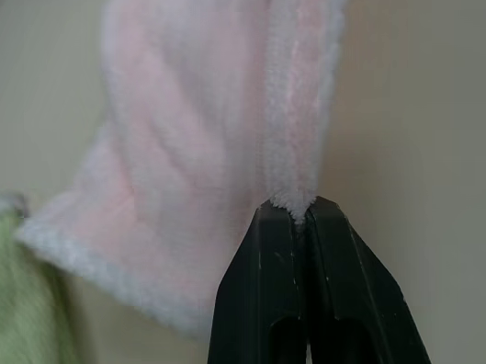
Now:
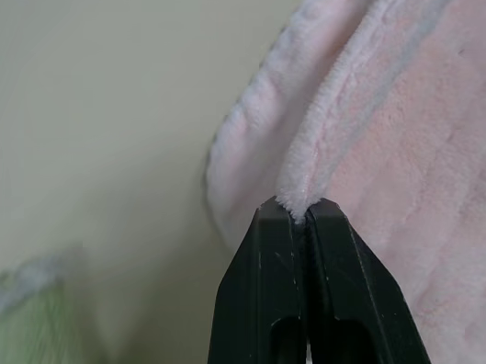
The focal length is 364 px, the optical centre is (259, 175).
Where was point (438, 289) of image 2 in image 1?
hidden
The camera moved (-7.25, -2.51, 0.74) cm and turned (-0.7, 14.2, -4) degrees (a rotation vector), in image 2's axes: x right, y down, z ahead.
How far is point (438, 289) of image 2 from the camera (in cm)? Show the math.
Same point in image 1: hidden, so can't triangulate
Estimated depth ≈ 11.1 cm
